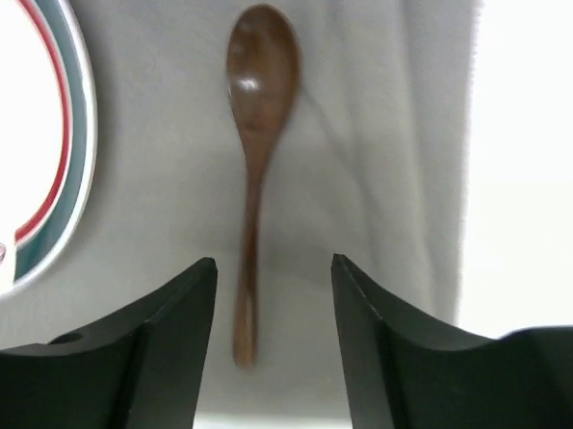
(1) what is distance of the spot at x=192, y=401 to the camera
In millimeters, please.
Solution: 109 millimeters from the camera.
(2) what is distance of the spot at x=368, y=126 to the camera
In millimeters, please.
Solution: 170 millimeters, roughly.
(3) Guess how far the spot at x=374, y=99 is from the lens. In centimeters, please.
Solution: Around 16.7 centimeters.
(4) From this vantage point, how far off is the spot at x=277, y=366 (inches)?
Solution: I'd say 7.8 inches.
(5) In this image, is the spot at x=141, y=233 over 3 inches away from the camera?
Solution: yes
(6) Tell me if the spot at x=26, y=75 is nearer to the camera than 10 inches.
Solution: yes
